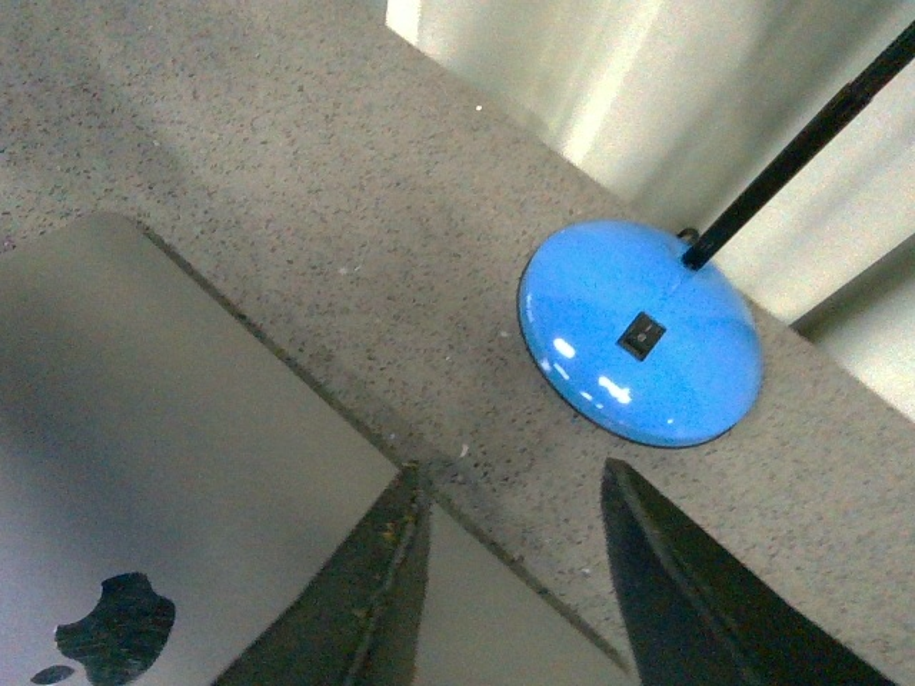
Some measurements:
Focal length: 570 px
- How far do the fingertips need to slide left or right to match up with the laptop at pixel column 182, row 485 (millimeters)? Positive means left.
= +110
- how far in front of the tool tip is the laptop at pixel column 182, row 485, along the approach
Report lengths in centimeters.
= 7.9
